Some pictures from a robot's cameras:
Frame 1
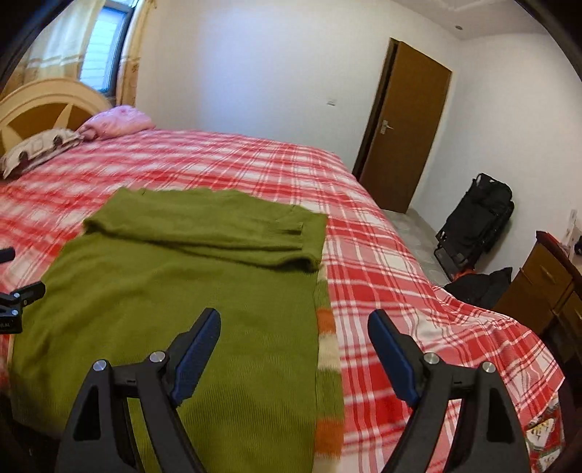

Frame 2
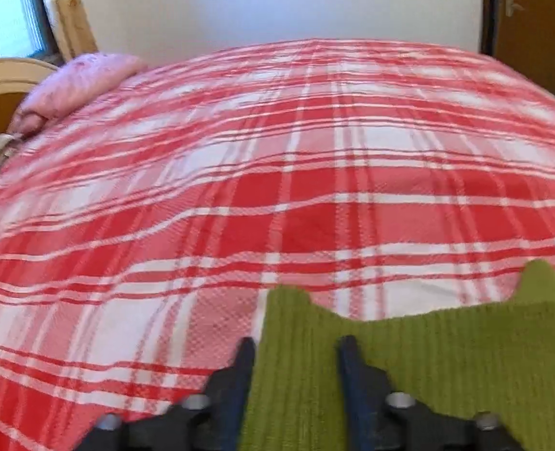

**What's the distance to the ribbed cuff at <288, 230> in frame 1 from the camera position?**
36.4 cm

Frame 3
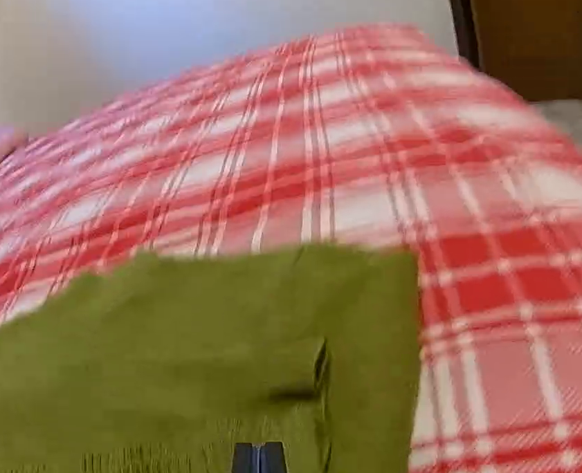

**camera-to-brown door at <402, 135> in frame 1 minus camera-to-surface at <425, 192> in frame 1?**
-34.8 cm

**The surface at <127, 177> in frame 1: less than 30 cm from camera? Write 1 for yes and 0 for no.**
0

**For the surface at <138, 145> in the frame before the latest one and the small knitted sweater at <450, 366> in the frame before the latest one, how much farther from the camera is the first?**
26.3 cm

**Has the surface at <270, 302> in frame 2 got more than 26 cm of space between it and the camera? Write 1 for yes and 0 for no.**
0

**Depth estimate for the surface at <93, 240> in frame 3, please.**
42.3 cm

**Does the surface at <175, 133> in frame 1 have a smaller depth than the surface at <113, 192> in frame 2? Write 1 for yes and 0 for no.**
0

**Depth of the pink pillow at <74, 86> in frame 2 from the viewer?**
83.0 cm

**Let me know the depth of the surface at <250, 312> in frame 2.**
14.3 cm

